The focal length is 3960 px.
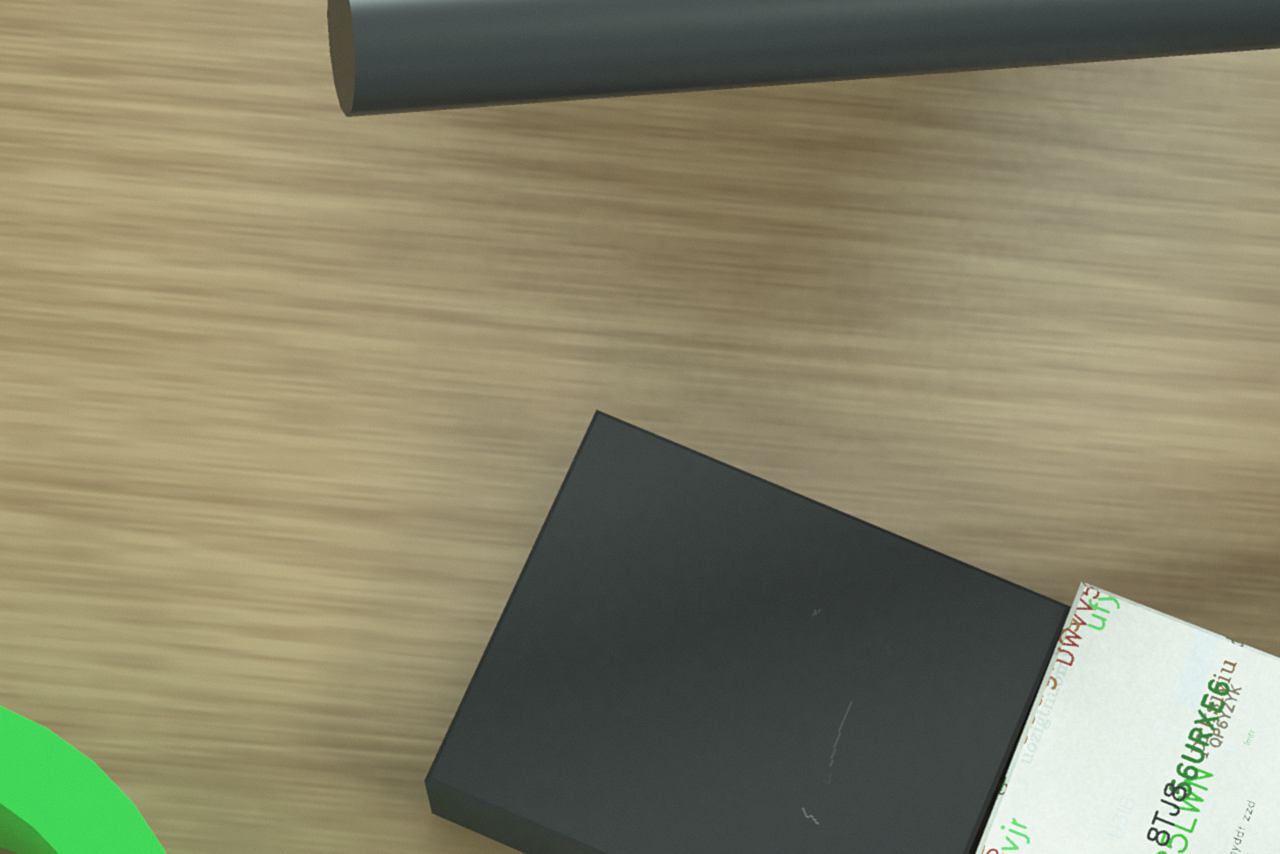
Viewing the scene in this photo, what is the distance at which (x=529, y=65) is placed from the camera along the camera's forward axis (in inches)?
21.18

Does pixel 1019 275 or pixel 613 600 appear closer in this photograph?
pixel 613 600

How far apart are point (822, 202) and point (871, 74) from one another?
0.12m

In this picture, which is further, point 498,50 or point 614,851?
point 614,851

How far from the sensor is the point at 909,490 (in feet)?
2.17

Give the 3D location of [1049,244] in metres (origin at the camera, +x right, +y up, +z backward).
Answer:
(0.070, 0.031, -0.676)

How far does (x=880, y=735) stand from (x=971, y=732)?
0.01m

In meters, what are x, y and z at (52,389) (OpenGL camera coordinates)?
(-0.099, 0.006, -0.668)

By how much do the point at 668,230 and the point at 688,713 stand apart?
9.5cm

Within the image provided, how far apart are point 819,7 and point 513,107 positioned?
0.15m

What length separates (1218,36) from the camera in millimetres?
563

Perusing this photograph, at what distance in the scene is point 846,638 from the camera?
628mm

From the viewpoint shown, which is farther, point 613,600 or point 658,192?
point 658,192

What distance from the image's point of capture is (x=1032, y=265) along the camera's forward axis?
67.4 cm

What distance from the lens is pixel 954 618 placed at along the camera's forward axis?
2.064 ft

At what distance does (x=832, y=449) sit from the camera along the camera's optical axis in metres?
0.66

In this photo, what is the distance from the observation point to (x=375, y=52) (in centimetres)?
53.1
